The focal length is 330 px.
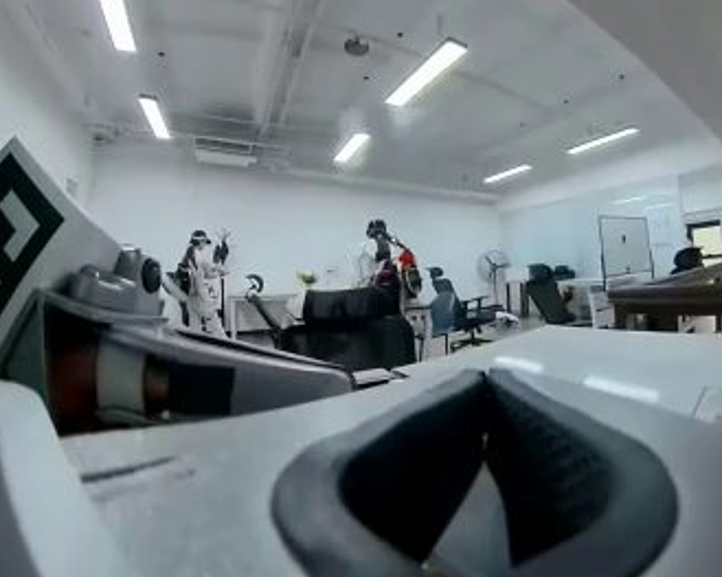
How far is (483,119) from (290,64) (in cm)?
260.2

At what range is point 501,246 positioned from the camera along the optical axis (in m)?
5.055

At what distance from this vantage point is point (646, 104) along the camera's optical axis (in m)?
2.748

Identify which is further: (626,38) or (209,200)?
(209,200)

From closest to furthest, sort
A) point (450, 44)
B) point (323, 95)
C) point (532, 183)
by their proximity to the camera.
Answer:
point (450, 44) → point (323, 95) → point (532, 183)

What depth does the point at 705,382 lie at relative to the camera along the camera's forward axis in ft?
0.493

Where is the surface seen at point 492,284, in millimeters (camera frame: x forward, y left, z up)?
(5027, -2045, 13)

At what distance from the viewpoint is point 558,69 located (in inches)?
106.43

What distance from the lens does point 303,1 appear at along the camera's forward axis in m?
2.243

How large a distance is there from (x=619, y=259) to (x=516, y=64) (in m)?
2.941

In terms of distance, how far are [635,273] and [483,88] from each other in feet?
10.751

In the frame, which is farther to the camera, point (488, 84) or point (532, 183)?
point (532, 183)

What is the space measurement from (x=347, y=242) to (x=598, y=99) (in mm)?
4260

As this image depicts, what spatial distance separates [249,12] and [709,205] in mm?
5982

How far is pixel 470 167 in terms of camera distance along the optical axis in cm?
510.4

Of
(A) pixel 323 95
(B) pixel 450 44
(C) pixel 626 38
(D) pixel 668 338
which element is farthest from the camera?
(A) pixel 323 95

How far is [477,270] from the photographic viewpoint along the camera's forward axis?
515.9 cm

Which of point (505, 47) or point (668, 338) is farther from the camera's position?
point (505, 47)

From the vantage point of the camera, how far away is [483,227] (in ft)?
16.973

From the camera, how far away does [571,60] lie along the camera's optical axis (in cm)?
251.2

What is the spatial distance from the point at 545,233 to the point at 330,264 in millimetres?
3405

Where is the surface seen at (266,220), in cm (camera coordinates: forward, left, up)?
(512.6, 143.4, 96.4)

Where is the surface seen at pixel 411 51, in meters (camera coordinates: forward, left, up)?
(2.786, -0.356, 2.345)
